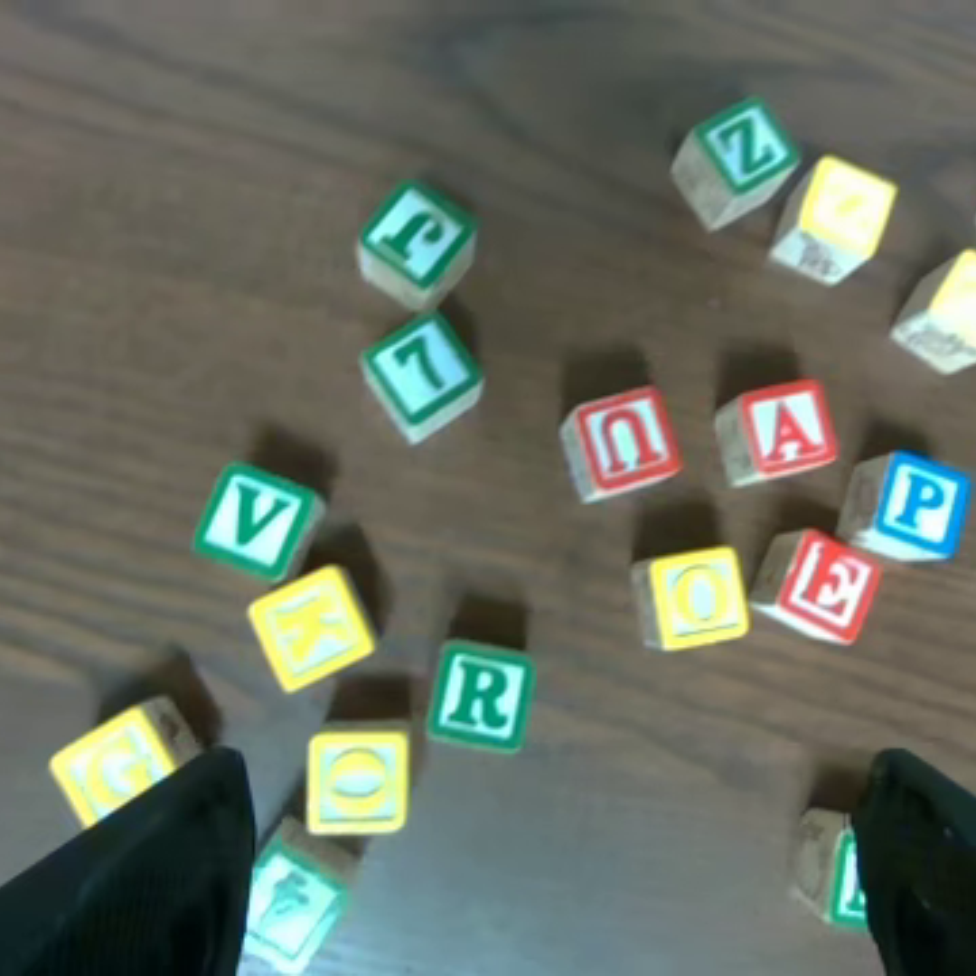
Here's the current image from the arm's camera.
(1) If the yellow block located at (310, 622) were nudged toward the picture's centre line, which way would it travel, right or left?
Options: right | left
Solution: right
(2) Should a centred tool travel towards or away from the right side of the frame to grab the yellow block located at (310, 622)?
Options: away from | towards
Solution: away from
